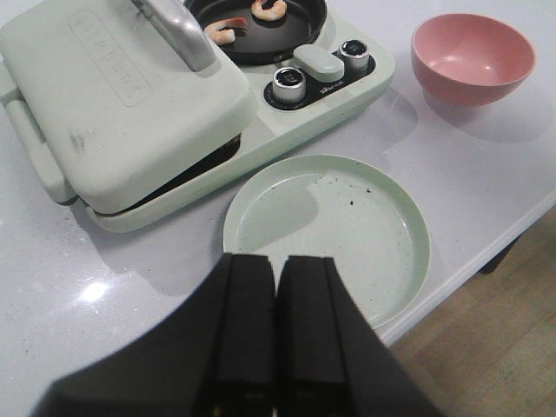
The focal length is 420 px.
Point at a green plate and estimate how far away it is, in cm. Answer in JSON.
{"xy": [339, 230], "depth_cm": 40.3}
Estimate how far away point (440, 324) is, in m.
1.12
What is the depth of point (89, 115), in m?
0.35
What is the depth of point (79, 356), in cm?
34.2
